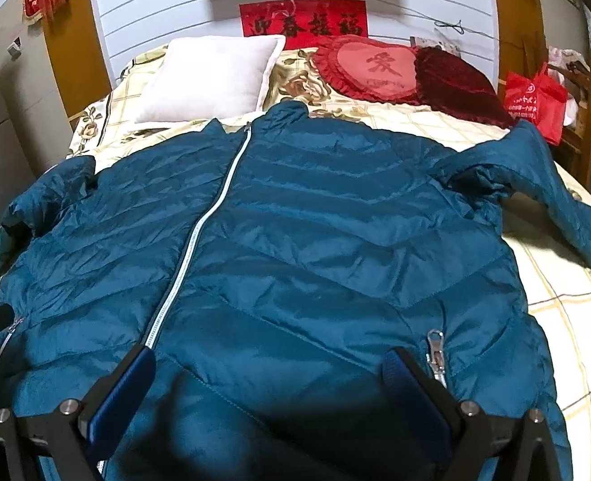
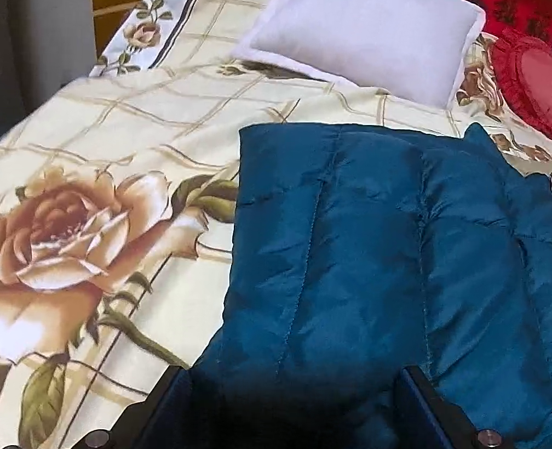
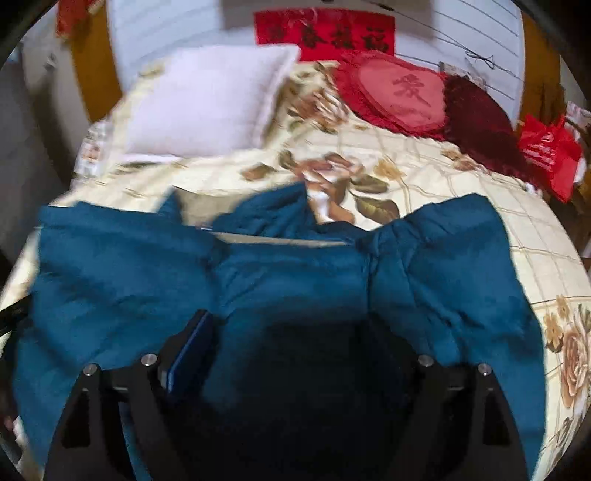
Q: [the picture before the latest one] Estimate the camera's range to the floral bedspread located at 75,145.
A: The depth is 11.5 in.
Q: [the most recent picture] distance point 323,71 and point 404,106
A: Estimated: 10.9 in.
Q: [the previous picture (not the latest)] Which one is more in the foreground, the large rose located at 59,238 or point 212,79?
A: Going with the large rose located at 59,238.
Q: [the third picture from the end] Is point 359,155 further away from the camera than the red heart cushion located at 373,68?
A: No
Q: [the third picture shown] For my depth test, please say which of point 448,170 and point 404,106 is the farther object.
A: Looks like point 404,106.
